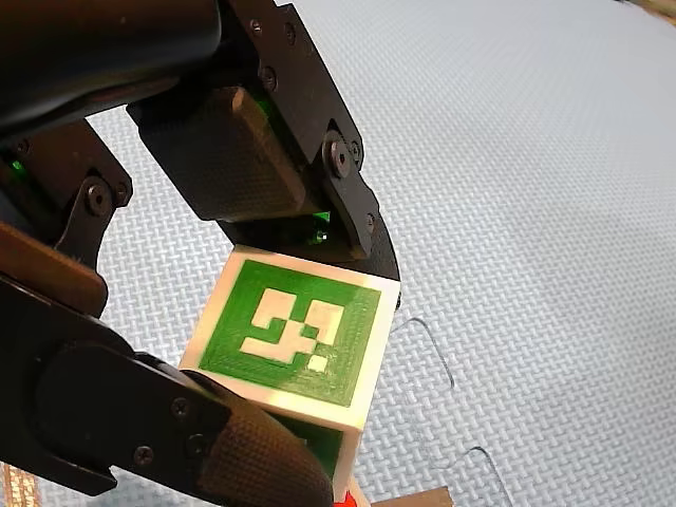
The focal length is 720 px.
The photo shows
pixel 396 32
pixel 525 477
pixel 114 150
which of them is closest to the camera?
pixel 525 477

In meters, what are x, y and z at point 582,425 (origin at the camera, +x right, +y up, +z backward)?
(0.099, -0.049, -0.230)

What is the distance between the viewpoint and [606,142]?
1.202 feet

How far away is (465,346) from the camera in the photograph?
0.251 meters

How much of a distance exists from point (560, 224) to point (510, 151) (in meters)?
0.056

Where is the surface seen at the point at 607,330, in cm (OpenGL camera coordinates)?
(12.4, -1.8, -26.3)

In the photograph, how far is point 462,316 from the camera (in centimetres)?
26.1

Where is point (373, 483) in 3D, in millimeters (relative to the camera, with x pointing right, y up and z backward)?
(22, -60, -209)

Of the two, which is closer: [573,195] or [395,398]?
[395,398]

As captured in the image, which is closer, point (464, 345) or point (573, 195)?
point (464, 345)

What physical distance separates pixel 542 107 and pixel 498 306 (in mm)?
175

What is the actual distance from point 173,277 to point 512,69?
10.69 inches

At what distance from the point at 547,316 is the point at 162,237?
0.504 feet

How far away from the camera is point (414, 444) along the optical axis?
0.220 metres

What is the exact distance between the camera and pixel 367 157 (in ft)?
1.067

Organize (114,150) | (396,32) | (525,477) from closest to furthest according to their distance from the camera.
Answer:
(525,477)
(114,150)
(396,32)

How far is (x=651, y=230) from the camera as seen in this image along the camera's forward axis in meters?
0.314

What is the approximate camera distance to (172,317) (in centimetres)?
24.7

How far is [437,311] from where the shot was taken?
0.262m

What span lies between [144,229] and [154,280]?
0.029 meters

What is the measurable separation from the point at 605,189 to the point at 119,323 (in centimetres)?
24.5

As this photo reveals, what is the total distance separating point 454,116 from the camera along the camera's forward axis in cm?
36.1

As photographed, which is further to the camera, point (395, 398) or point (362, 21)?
point (362, 21)
